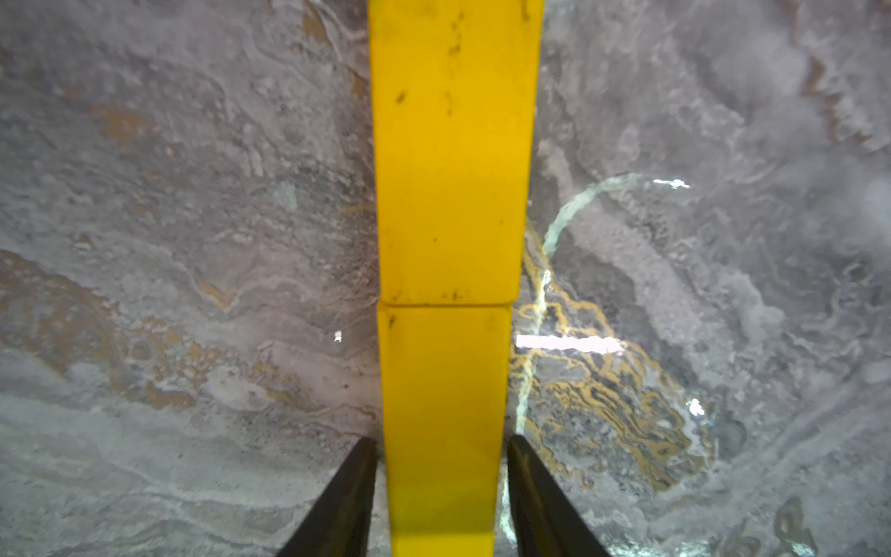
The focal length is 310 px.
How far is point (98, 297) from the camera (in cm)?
7.9
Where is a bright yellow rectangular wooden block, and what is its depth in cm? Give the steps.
Position in the image: (453, 51)
Endpoints: (375, 152), (530, 152)
Size in pixels = 530 - 375 = 155 px
Physical size ≈ 2.9 cm
Distance from the camera = focal length · physical size / size in pixels = 310 · 2.9 / 155 = 5.8 cm
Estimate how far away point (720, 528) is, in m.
0.113
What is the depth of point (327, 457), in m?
0.096
